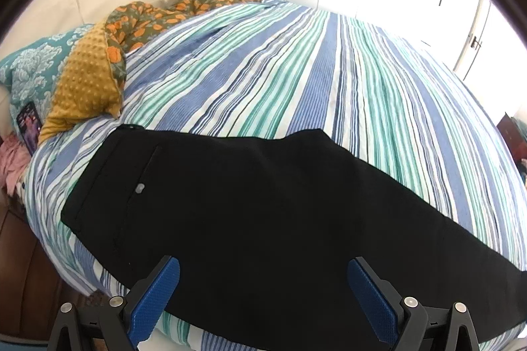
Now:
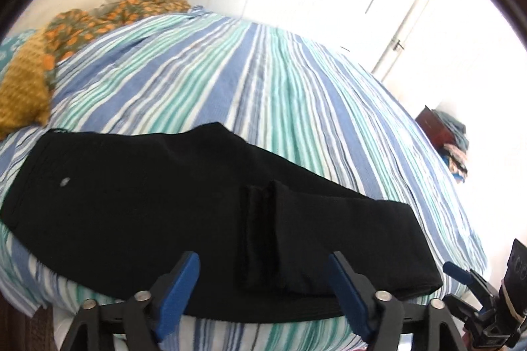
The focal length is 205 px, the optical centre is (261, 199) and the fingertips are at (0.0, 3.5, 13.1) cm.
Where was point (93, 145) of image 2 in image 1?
[173, 148]
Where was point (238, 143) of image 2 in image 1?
[342, 154]
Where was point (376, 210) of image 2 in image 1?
[466, 244]
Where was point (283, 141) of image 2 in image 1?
[385, 154]
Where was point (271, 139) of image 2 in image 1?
[373, 150]
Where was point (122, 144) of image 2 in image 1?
[206, 147]
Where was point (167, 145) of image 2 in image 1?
[262, 151]
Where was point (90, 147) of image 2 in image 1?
[169, 150]
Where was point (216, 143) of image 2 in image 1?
[317, 152]
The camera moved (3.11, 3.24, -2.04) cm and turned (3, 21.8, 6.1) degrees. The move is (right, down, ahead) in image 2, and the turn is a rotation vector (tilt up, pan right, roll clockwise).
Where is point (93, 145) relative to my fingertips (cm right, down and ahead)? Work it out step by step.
In image 1: (173, 148)
Lens distortion: too large to triangulate
Depth ≈ 18.0 cm
Right of the camera ≈ -20.5 cm
Down from the camera ≈ -6.6 cm
Offset = (right, down, depth) − fingertips = (-20.5, -6.6, 18.0) − (0.0, 3.5, 13.1) = (-20.5, -10.1, 4.9) cm
Between the fingers? no
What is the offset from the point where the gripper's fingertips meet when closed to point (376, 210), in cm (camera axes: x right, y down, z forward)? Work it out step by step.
In image 1: (466, 244)
Lens distortion: too large to triangulate
Depth ≈ 29.1 cm
Right of the camera ≈ 18.3 cm
Down from the camera ≈ 1.7 cm
Offset = (right, down, depth) − fingertips = (18.3, 1.7, 29.1) − (0.0, 3.5, 13.1) = (18.3, -1.8, 16.0) cm
Between the fingers? no
